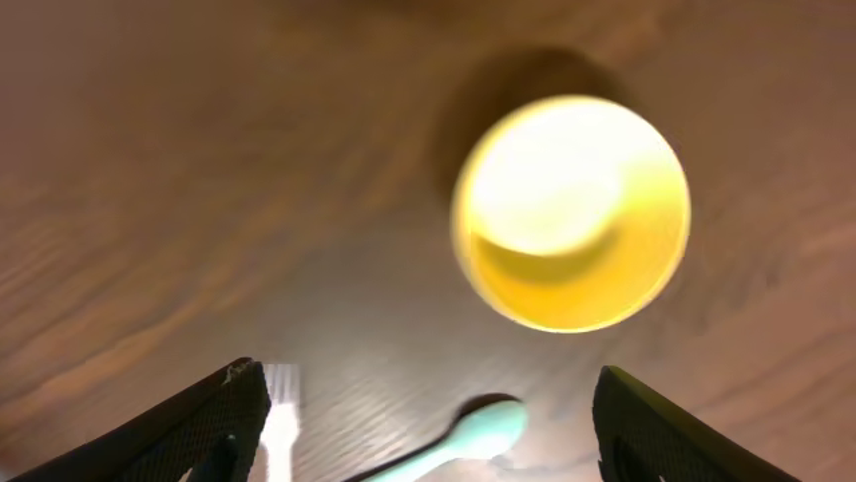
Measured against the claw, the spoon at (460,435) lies right.
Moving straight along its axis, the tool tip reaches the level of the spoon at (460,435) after 0.130 m.
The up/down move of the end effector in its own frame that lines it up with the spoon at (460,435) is 0.160 m down.
